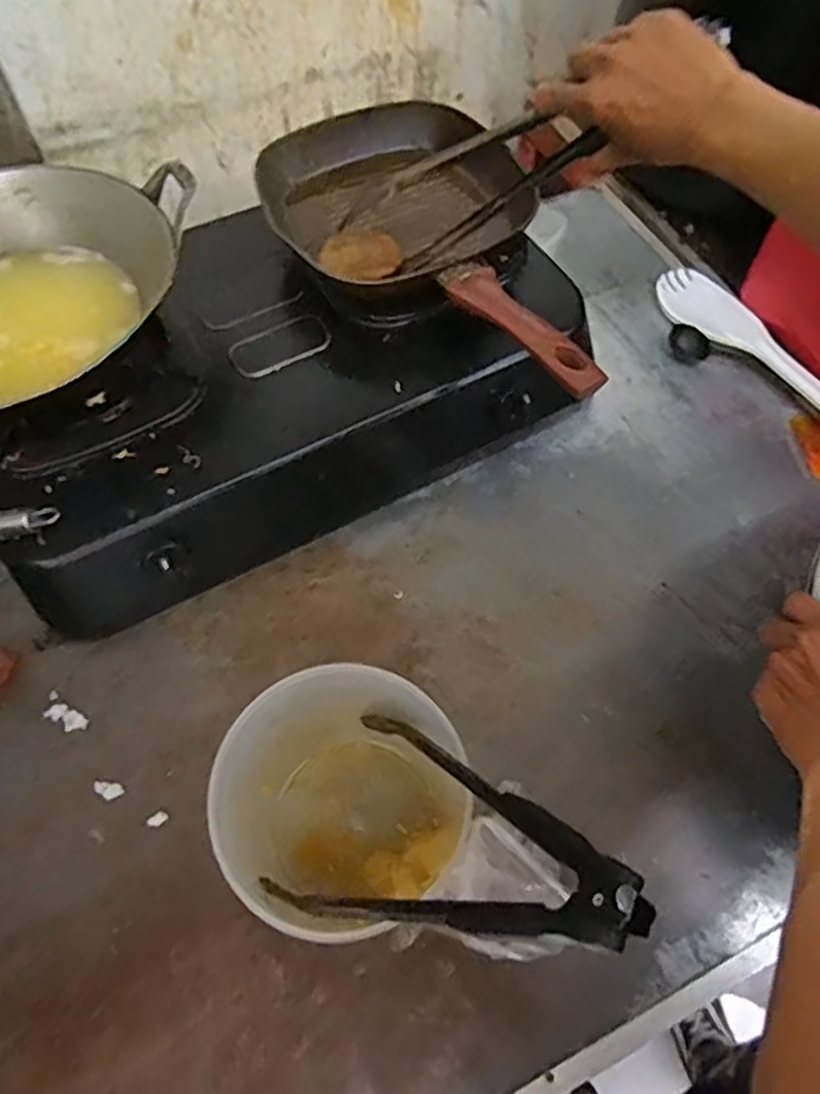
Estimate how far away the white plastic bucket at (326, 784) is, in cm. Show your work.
Edge pixels: (338, 663), (338, 944)
True span ≈ 20.2 cm
Span in the image = 944 - 663 = 281 px
Focal length ≈ 700 px
Depth = focal length * true span / span in the image = 700 * 20.2 / 281 = 50.3 cm
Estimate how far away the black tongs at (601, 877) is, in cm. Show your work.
Edge pixels: (365, 727), (655, 908)
True span ≈ 19.3 cm
Span in the image = sqrt((655 - 365)^2 + (908 - 727)^2) = 342 px
Depth = focal length * true span / span in the image = 700 * 19.3 / 342 = 39.5 cm
